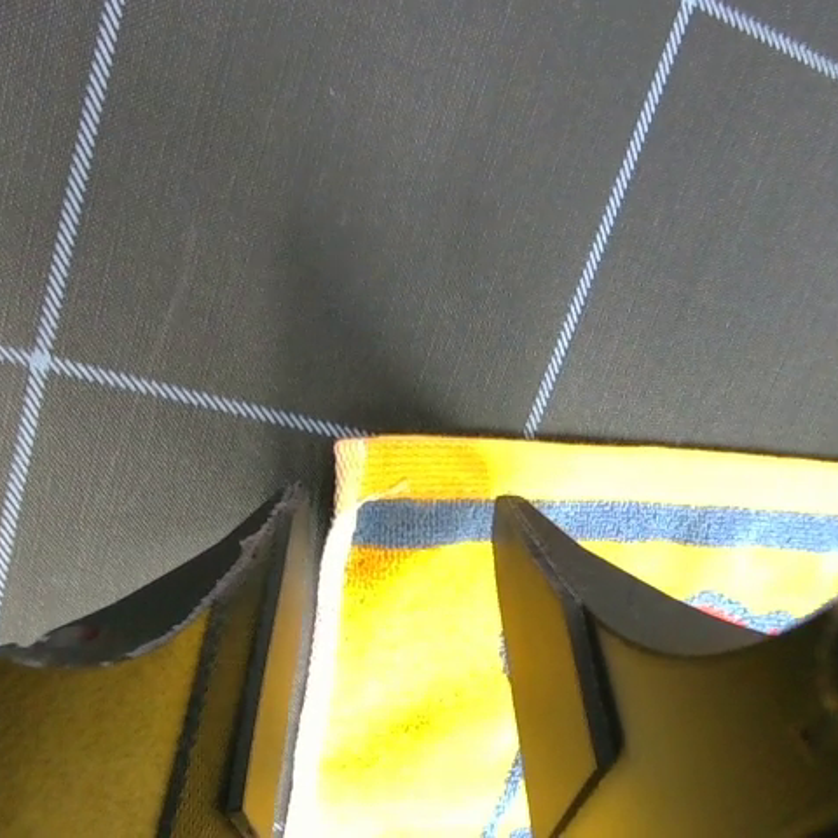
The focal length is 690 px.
[INFO] fingertips to the patchwork towel at [407, 746]: 0.066 metres
